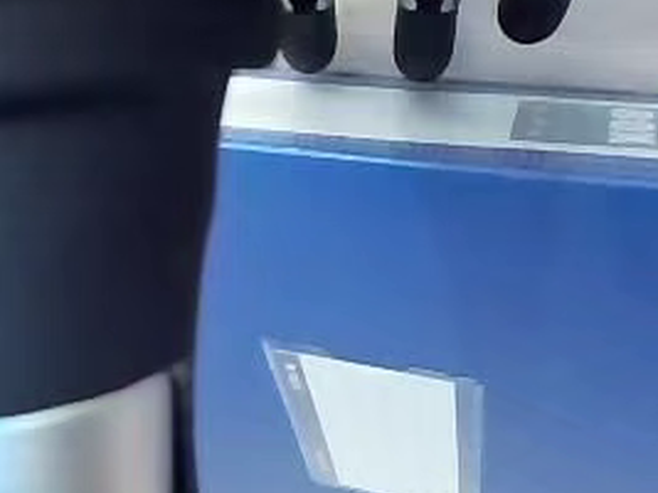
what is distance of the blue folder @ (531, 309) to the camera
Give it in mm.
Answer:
Approximately 197 millimetres
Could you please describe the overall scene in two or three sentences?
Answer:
A broad, flat blue surface fills much of the view, with a white, label-like patch on it. A large black object with a silvery section is close to the camera. The picture is rather blurry.
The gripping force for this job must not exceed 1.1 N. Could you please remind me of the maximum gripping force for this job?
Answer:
1.1 N
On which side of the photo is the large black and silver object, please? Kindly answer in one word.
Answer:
Left
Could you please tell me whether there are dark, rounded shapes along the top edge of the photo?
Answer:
Yes, there are.
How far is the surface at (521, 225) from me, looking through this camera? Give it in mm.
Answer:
Approximately 175 millimetres
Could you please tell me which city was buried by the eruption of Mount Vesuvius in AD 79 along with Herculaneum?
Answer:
The Roman city of Pompeii was buried by that eruption.
